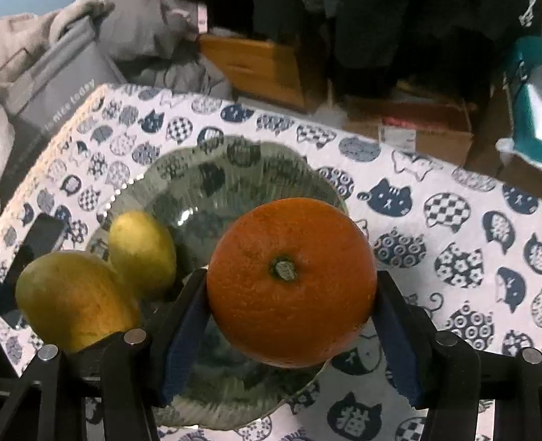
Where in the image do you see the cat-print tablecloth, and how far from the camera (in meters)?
[506,265], 0.198 meters

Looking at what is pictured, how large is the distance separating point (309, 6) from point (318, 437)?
55.9 centimetres

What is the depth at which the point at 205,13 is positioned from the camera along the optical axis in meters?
0.75

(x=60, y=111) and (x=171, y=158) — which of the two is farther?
(x=60, y=111)

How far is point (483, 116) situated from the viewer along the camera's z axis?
18.67 inches

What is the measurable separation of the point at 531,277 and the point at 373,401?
16.3cm

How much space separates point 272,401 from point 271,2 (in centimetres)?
55.7

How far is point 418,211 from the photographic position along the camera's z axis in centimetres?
24.0

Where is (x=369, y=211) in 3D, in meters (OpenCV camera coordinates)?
(0.083, -0.007, 0.257)

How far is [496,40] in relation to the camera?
0.32 metres

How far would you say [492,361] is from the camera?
6.2 centimetres

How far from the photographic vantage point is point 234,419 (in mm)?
169

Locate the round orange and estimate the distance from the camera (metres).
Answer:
(291, 281), 0.090 metres

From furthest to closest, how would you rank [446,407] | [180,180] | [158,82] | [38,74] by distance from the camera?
1. [158,82]
2. [38,74]
3. [180,180]
4. [446,407]

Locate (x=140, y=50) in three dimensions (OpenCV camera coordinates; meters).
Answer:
(-0.314, -0.390, 0.611)

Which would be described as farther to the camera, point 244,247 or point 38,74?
point 38,74

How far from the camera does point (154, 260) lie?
0.810ft

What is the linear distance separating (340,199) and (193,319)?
155mm

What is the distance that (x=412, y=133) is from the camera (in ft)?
1.78
